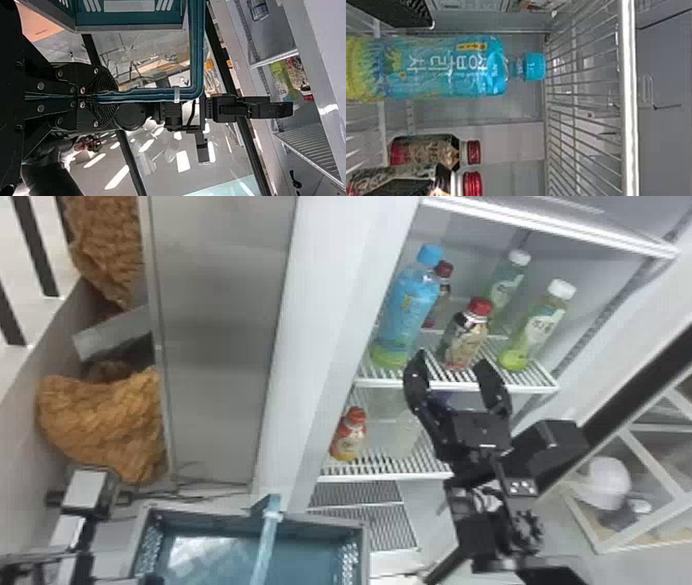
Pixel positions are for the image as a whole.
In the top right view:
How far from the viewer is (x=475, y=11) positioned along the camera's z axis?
0.413 meters

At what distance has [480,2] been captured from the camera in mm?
371

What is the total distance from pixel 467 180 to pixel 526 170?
32.7cm

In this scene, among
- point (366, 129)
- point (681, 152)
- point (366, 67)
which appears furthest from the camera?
point (681, 152)

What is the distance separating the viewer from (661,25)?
0.489 m

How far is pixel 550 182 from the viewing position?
574mm

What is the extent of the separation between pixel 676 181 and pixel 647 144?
0.314 ft

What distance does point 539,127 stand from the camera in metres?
0.579

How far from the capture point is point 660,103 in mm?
498

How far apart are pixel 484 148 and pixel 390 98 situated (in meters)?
0.326

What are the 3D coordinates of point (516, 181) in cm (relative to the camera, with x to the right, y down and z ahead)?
(-0.5, 18.6, 59.3)

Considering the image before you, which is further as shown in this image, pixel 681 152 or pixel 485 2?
pixel 681 152

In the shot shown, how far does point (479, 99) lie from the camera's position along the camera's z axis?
0.575 meters

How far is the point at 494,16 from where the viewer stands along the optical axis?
1.462 feet

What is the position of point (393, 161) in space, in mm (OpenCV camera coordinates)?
(-175, 88, 379)

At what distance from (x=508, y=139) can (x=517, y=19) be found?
0.827 ft

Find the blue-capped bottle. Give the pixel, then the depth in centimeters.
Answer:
(432, 68), 25.2 centimeters

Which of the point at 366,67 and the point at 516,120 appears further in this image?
the point at 516,120
